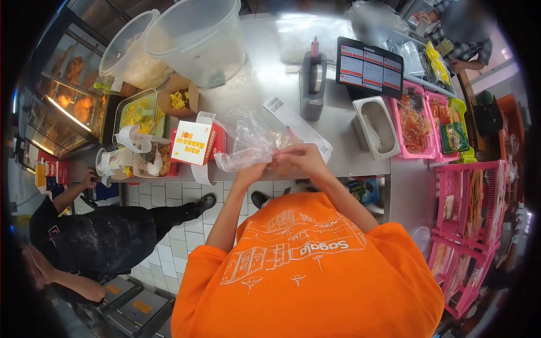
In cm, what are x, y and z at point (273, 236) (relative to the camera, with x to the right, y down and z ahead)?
(0.2, 12.6, 30.9)

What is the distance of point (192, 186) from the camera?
1.349m

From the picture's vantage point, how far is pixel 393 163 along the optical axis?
0.485 m

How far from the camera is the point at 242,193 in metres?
0.385

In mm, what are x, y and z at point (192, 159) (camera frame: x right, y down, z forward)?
(-208, -25, 415)

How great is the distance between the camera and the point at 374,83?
43.0 cm

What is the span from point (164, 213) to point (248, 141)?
1.024 m

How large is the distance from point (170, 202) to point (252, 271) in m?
1.436

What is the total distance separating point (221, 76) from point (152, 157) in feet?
1.165

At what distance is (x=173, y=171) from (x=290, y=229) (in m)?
0.416

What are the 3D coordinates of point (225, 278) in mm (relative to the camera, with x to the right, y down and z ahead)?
(-68, 156, 206)

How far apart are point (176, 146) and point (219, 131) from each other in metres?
0.128

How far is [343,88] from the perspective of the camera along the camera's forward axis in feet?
1.821

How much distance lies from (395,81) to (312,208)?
0.499 metres

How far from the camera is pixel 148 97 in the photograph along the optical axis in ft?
1.678

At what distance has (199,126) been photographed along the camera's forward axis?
415mm

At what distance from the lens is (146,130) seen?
1.687 feet

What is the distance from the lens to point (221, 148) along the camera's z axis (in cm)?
48.3
